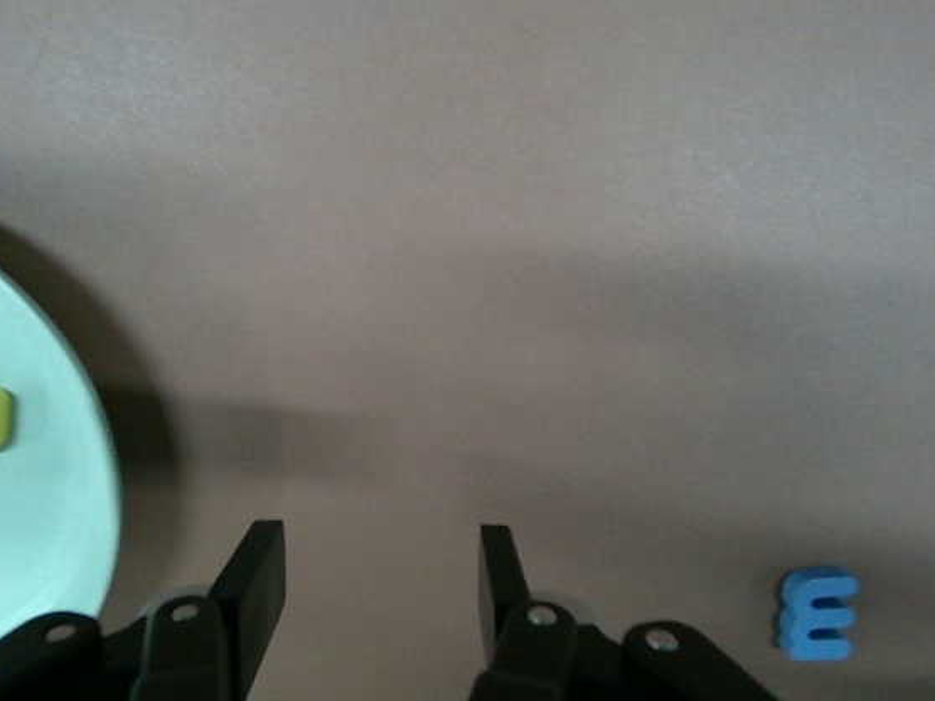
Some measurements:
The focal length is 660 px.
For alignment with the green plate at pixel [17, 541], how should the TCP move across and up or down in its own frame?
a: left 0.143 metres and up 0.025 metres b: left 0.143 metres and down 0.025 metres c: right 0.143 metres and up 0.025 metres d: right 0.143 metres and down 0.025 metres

b

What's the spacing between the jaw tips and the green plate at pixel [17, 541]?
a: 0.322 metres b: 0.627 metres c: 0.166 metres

c

